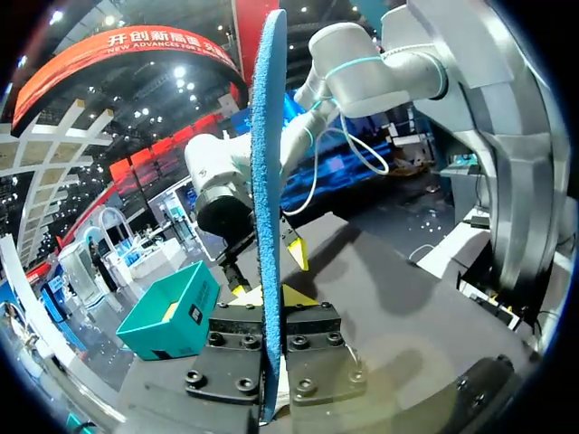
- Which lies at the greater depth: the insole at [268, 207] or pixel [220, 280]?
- Probably pixel [220, 280].
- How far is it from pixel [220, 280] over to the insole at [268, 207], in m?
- ~0.840 m
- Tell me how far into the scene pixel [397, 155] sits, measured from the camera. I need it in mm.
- 3371 mm from the camera.
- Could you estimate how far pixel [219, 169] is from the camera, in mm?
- Somewhere near 315 mm.
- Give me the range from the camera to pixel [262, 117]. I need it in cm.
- Maybe 5.8 cm.
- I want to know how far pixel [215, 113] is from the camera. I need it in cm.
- Maybe 540.9 cm.
